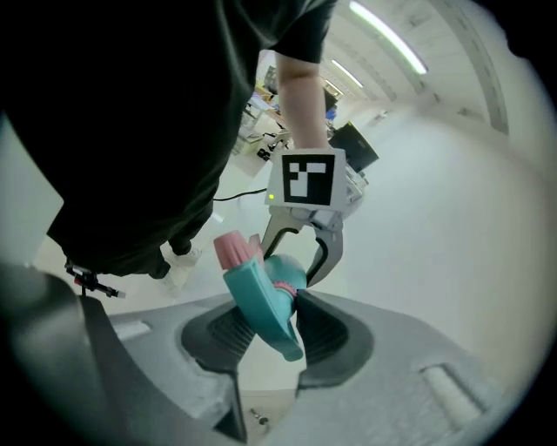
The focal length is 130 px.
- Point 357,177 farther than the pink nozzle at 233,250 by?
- 146 centimetres
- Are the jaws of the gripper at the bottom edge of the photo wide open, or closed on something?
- They are closed on a teal and pink object.
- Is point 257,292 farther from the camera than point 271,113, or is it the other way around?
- point 271,113
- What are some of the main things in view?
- A person in dark clothes, gripper jaws, a teal and pink object, a black-and-white square marker, ceiling lights
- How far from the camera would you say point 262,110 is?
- 102 centimetres
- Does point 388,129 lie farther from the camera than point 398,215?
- yes
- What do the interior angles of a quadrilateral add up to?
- 360 degrees
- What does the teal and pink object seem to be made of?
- It seems to be made of plastic.
